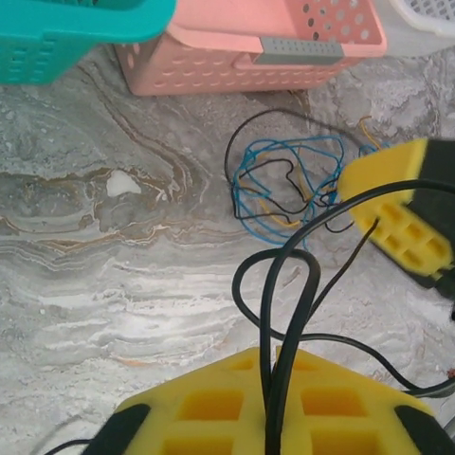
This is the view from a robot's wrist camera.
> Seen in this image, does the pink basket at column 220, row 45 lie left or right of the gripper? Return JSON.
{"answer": "left"}
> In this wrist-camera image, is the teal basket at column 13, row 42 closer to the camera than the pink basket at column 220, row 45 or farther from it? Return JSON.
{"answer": "closer"}
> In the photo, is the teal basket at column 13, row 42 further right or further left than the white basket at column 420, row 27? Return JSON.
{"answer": "left"}
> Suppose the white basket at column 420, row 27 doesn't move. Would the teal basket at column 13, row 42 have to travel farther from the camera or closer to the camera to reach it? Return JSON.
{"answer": "farther"}
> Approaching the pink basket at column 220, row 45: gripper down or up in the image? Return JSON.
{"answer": "up"}
